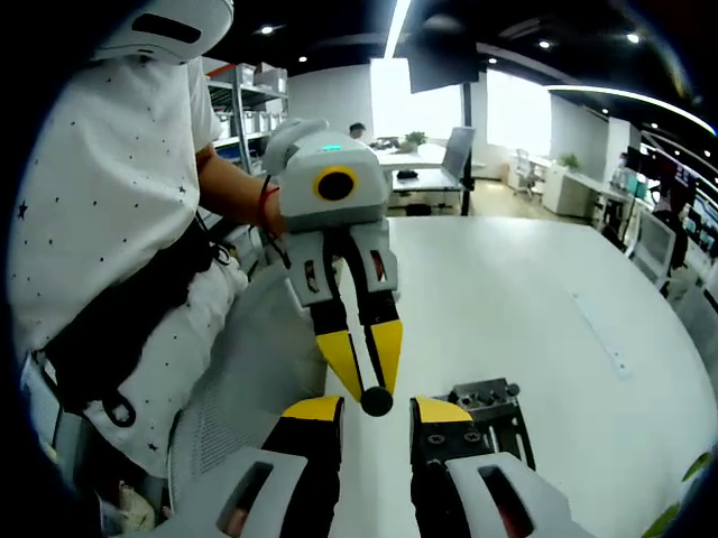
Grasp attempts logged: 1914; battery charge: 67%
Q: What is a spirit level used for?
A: It is used to check whether a surface is perfectly horizontal or vertical.
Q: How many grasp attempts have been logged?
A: 1914 grasp attempts have been logged.
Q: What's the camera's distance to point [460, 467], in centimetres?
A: approximately 4.9 cm
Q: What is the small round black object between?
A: the yellow tips of the handheld gripper
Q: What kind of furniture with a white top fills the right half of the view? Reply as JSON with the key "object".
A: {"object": "table"}
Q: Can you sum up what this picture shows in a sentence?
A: A person in a white patterned top and a white headset holds a gripper with yellow tips, pinching a small round black object in front of your own jaws in an office.
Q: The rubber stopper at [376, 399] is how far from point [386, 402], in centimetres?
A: approximately 0.6 cm
